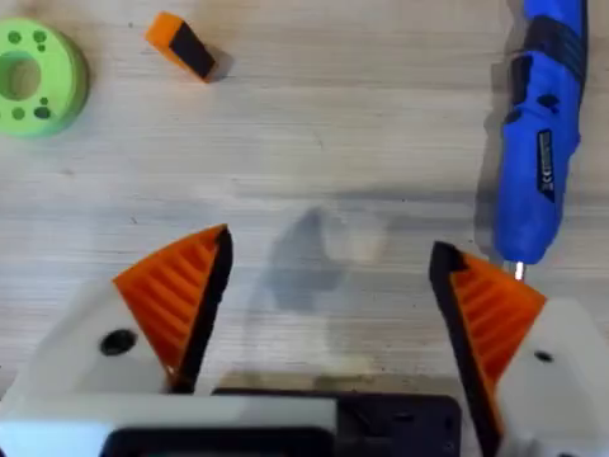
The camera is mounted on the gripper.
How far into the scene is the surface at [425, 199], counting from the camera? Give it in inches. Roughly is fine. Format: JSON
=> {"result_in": 14}
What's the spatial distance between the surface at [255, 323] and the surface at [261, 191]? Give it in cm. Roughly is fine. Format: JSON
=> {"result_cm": 11}
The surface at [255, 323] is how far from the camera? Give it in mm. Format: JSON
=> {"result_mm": 375}
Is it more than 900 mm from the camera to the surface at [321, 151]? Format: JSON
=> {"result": false}
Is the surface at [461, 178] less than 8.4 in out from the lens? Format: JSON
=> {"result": false}
